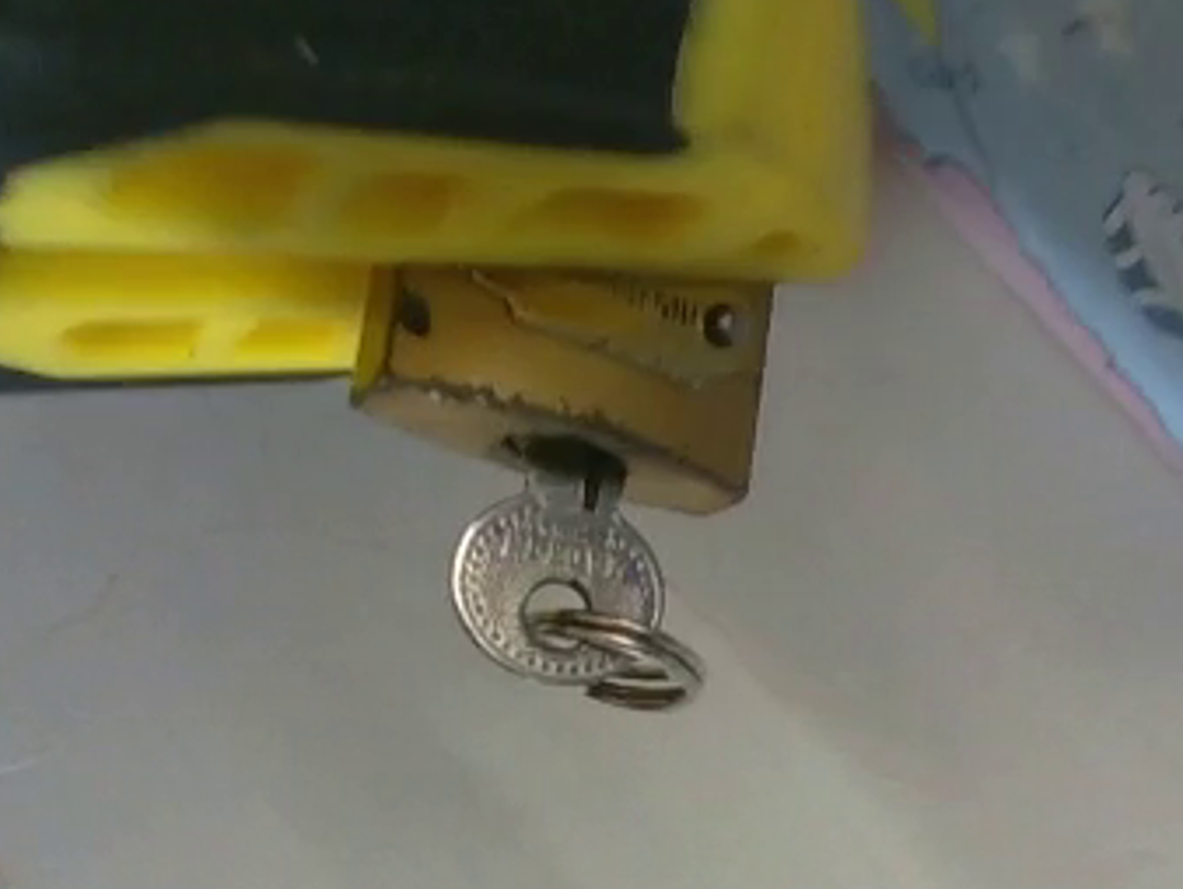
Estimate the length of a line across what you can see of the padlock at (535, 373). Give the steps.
Actual size ≈ 3.0 cm
Opposite edges: (366, 351), (758, 403)
Apparent size = √((758 − 366)² + (403 − 351)²) = 395 px
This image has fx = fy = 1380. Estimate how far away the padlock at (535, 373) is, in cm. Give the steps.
Depth = focal length × actual size / apparent size = 1380 × 3.0 / 395 = 10.5 cm
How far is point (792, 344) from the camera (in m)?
0.15
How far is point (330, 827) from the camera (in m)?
0.14
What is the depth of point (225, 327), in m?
0.10
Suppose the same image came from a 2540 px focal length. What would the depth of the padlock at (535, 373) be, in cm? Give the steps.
Depth = focal length × actual size / apparent size = 2540 × 3.0 / 395 = 19.3 cm
